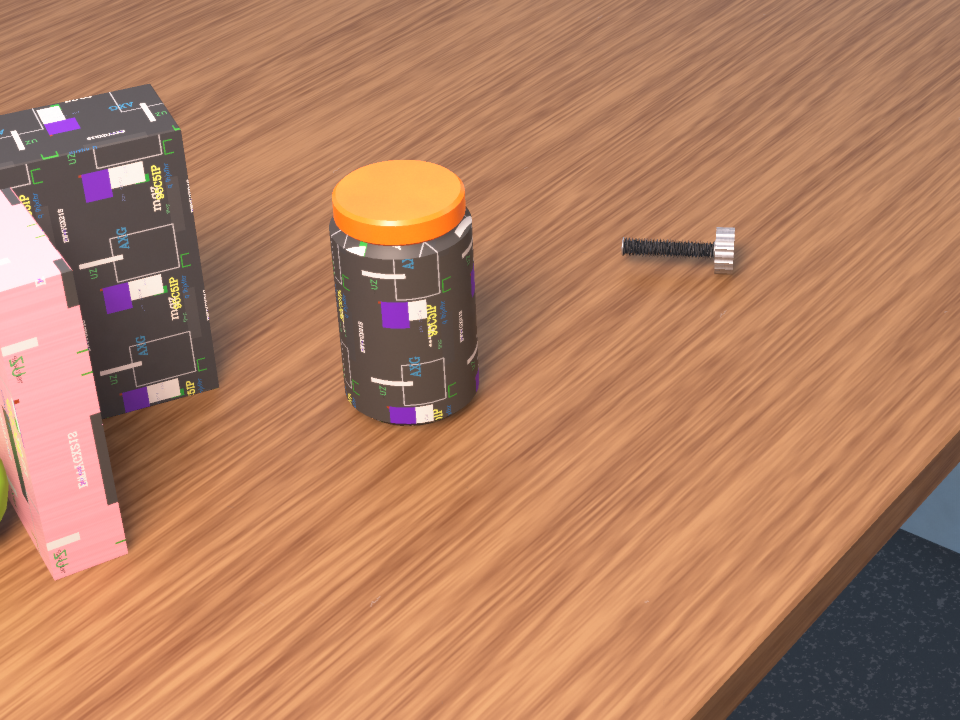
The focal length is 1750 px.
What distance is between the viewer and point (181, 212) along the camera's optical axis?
0.933 m

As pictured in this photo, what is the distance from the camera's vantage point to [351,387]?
3.163ft

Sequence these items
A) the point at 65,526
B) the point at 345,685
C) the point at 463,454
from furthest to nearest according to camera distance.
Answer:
the point at 463,454 > the point at 65,526 > the point at 345,685

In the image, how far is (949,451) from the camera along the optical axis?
0.945m

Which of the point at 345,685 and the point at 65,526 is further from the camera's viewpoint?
the point at 65,526

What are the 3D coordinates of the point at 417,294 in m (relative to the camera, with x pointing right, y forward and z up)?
(-0.032, 0.910, 0.034)

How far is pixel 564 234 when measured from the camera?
1.129 metres

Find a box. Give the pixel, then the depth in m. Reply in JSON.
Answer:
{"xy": [120, 238], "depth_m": 0.926}

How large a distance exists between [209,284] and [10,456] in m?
0.253

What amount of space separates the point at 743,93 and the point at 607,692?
0.619 metres

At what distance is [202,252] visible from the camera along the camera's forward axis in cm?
112.7

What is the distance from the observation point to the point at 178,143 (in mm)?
911

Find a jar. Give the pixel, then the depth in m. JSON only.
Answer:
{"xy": [405, 291], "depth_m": 0.908}

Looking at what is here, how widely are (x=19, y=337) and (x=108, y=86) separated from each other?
585 millimetres

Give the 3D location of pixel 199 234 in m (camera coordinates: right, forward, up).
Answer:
(-0.183, 1.146, 0.082)

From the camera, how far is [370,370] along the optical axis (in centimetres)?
94.3

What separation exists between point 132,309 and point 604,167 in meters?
0.386

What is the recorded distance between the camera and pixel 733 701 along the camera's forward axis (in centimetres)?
81.4

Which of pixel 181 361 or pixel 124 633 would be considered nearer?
pixel 124 633
